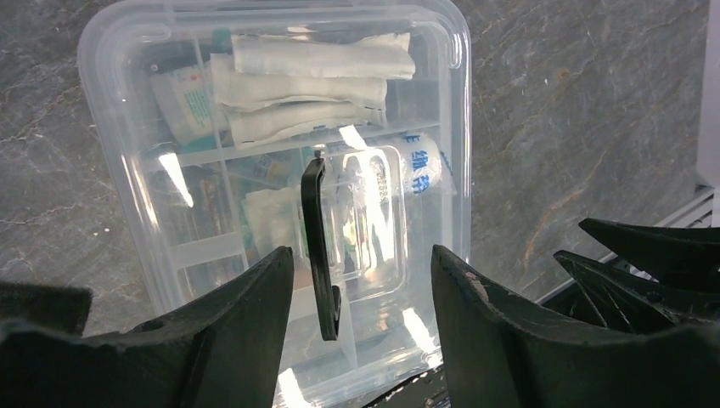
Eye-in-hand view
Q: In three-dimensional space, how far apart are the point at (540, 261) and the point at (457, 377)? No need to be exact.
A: around 408 millimetres
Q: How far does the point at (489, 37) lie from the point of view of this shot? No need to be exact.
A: around 344 millimetres
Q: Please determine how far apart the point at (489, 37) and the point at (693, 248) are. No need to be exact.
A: around 238 millimetres
